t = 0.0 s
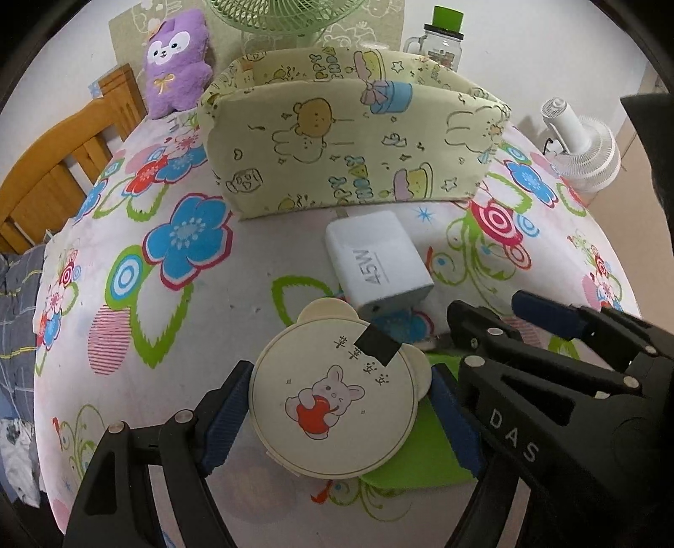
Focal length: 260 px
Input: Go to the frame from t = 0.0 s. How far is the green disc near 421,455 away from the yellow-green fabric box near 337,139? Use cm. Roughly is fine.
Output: 17 cm
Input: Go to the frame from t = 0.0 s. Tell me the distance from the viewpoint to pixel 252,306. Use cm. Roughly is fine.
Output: 15 cm
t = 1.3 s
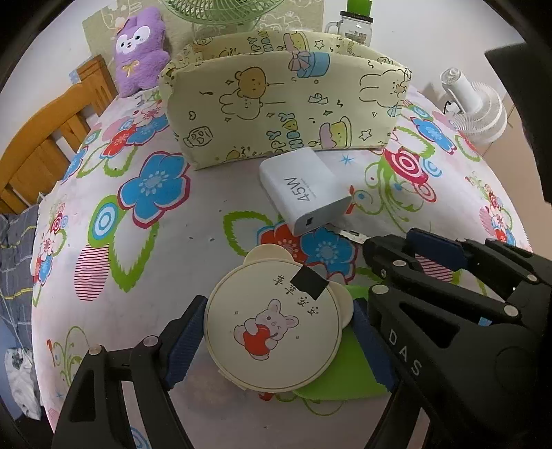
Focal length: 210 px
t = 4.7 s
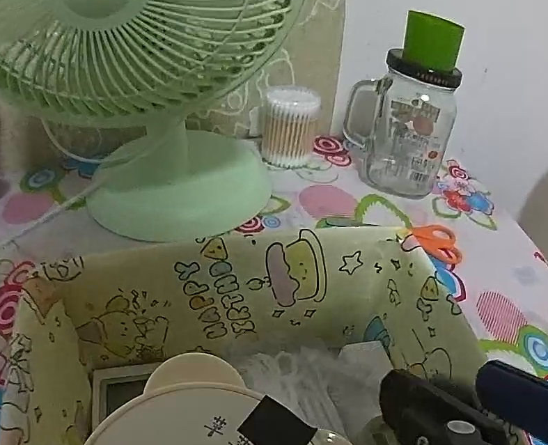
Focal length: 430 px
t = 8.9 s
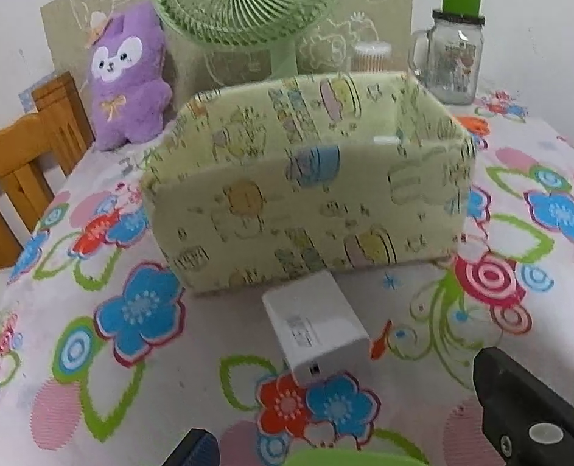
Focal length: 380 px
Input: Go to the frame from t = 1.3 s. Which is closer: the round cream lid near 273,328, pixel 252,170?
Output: the round cream lid near 273,328
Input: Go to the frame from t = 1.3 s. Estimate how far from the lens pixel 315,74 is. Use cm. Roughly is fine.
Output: 11 cm
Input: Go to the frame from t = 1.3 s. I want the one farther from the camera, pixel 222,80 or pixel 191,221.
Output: pixel 191,221
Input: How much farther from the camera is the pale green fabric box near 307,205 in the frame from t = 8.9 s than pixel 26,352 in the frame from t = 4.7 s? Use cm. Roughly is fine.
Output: 7 cm
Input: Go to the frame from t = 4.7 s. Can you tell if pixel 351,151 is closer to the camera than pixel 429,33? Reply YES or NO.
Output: NO
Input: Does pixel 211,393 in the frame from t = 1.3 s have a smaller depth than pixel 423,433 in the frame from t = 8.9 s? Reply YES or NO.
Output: YES
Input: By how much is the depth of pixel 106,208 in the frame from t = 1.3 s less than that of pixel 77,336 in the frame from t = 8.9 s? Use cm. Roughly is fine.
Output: 10 cm
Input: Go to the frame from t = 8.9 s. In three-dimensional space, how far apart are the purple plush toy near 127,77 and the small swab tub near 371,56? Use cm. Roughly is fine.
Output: 35 cm
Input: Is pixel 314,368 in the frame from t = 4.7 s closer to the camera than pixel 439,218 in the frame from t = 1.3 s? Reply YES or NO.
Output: NO
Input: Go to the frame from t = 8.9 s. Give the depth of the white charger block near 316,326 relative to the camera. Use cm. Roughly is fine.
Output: 20 cm
